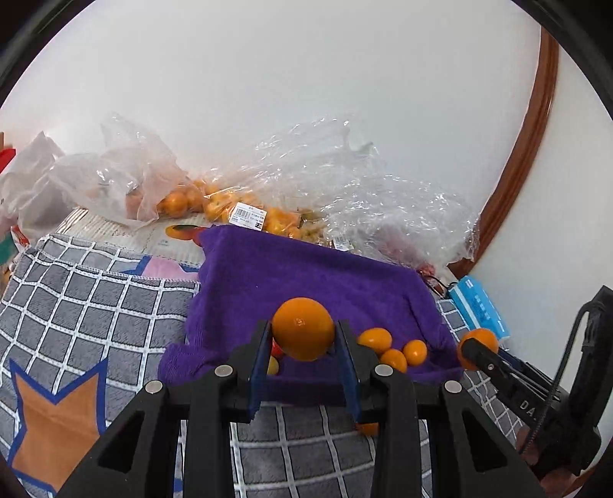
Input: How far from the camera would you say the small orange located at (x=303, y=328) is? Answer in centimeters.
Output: Maybe 10.7 cm.
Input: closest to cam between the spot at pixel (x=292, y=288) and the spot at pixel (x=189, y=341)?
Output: Going with the spot at pixel (x=189, y=341).
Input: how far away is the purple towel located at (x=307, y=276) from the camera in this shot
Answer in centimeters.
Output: About 32.9 cm from the camera.
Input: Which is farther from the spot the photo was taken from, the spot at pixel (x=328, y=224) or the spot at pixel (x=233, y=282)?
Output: The spot at pixel (x=328, y=224) is further.
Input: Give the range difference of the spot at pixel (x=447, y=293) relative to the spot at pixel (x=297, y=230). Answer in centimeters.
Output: by 6.0 cm
